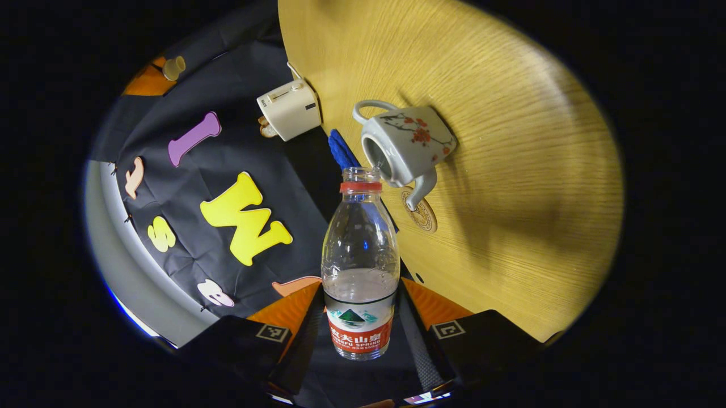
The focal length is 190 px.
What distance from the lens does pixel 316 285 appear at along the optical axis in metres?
0.120

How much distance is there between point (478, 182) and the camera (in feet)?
0.416

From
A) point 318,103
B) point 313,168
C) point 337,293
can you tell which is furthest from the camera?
point 313,168

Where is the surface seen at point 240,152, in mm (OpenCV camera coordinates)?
(-457, -238, 547)

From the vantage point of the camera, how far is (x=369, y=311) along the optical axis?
0.327 ft

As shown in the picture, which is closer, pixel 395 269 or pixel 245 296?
pixel 395 269

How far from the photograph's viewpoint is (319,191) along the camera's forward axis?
623mm

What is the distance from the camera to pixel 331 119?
43.8 cm

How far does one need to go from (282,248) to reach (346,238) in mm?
642

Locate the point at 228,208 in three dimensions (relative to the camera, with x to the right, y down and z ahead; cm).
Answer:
(-52.6, 0.3, 58.1)

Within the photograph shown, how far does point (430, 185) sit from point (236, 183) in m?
0.692

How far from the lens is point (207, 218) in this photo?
1.875 ft

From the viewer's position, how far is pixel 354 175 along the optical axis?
0.109m

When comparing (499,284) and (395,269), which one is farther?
(499,284)

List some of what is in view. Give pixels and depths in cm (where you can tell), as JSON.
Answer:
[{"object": "wooden table", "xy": [510, 170], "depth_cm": 8.9}, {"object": "clear water bottle", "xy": [359, 255]}, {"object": "round coaster", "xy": [422, 214]}, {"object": "white flowered teapot", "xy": [410, 144], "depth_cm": 10.5}]

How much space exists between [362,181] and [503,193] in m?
0.107

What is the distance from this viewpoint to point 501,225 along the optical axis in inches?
4.78

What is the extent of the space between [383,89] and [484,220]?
0.618 feet
